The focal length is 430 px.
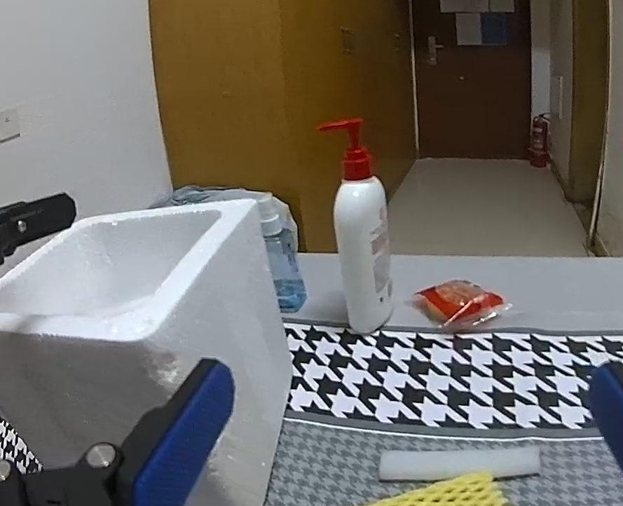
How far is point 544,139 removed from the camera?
10.300 ft

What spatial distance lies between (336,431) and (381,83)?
259.1cm

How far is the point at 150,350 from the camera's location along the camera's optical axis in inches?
6.71

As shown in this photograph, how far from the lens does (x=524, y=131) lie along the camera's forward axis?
3.346 metres

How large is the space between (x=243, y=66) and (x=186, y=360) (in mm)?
1417

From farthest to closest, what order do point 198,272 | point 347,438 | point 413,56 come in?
point 413,56 → point 347,438 → point 198,272

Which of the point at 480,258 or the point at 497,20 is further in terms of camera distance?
the point at 497,20

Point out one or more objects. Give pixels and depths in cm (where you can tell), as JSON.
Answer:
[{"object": "white foam strip", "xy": [459, 464], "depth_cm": 24.5}, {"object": "small spray bottle", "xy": [280, 261]}, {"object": "red packet", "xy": [459, 303], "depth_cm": 38.9}, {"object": "white pump bottle", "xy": [364, 247], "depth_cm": 37.3}]

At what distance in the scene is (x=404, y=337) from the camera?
0.396 metres

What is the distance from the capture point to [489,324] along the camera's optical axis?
1.265ft

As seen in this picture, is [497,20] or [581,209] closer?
[581,209]

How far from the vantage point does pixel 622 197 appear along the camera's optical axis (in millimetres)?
1417

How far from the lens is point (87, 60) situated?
4.030ft

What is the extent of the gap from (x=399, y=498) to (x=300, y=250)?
1419mm

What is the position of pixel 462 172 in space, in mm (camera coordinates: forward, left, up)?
(3352, -1231, 674)

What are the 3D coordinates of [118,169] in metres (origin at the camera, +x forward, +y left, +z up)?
(1.460, 0.728, 0.291)

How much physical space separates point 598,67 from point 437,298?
250.8 centimetres

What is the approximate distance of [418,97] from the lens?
11.766 ft
